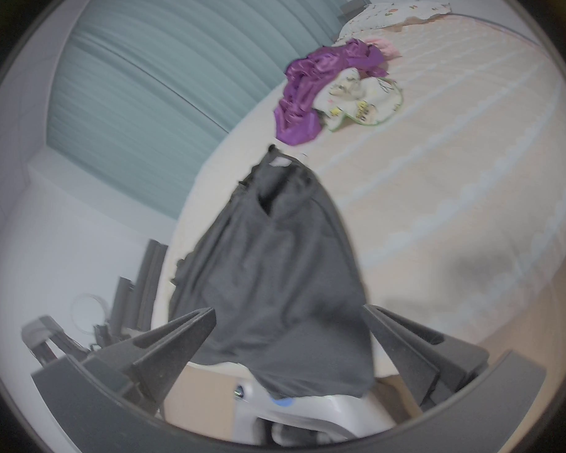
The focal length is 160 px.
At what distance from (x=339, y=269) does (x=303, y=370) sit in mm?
106

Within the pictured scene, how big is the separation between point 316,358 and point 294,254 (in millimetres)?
111

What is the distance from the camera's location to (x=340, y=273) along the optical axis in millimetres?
140

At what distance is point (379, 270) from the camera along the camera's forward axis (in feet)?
0.404

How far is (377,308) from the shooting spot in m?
0.077

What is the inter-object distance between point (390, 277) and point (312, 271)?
0.245 feet

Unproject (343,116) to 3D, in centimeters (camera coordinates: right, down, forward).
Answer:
(9.4, -17.3, 21.4)

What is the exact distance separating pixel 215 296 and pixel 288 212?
0.195m

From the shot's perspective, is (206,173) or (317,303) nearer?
(317,303)

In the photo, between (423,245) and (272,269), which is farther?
(272,269)

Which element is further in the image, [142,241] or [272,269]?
[142,241]

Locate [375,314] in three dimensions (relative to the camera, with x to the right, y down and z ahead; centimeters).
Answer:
(5.0, 4.7, 7.3)

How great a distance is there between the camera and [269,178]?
251mm

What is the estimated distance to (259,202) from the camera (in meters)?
0.267

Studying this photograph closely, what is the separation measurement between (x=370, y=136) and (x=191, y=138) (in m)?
1.822

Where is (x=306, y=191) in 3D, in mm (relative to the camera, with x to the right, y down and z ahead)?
(32, -49, 217)

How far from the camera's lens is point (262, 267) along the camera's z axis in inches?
8.30

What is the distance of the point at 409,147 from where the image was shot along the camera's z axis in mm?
145

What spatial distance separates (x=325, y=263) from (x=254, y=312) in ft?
0.363

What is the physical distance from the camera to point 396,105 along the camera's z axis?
0.177 meters

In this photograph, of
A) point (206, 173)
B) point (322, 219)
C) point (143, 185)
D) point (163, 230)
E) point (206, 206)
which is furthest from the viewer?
point (163, 230)

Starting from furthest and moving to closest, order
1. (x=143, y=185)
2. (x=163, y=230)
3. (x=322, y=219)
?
1. (x=163, y=230)
2. (x=143, y=185)
3. (x=322, y=219)

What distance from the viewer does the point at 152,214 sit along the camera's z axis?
197.4 centimetres
